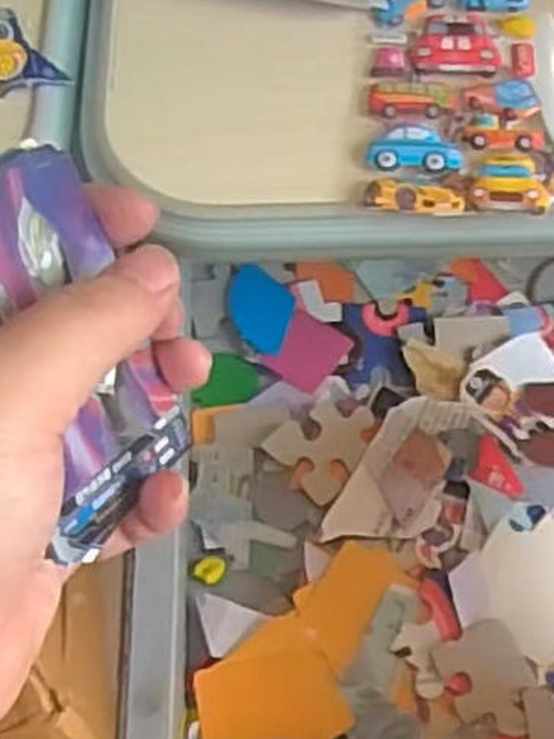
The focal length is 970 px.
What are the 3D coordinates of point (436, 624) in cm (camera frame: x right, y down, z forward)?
(6.0, 9.5, 36.1)

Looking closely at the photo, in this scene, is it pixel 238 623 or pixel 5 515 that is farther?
pixel 238 623

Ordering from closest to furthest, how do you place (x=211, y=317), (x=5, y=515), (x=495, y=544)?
(x=5, y=515) → (x=495, y=544) → (x=211, y=317)

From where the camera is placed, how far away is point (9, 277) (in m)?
0.217

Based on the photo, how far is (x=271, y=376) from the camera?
0.415m

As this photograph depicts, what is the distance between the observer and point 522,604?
0.367 m

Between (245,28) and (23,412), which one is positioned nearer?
(23,412)

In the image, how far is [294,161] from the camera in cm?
31.1

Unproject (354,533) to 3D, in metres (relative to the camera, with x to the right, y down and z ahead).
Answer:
(0.030, 0.064, 0.376)

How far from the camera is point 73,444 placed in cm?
22.7

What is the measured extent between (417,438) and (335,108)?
14.1 cm

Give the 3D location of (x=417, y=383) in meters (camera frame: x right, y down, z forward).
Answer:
(0.059, 0.006, 0.409)

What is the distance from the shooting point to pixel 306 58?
1.082ft

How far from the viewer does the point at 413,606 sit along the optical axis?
1.199ft

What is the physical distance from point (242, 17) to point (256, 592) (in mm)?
212

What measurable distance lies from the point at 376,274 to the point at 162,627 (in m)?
0.183

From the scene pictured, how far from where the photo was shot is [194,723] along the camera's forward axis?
1.146 ft

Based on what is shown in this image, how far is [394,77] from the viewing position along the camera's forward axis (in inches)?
12.67

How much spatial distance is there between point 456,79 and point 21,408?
199 millimetres

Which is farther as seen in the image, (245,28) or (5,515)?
(245,28)

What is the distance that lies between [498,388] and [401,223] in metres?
0.129

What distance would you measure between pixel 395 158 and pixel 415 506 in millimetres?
144

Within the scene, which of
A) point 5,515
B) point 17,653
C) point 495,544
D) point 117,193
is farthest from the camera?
point 495,544
